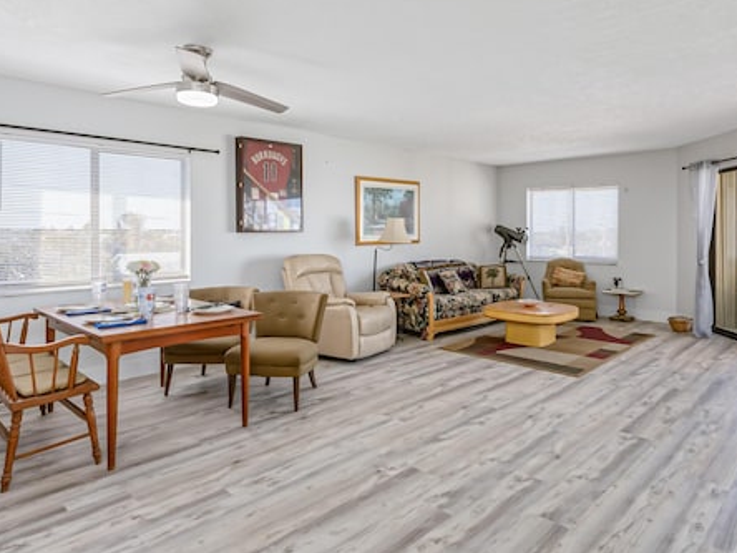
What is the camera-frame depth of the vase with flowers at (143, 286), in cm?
326.3
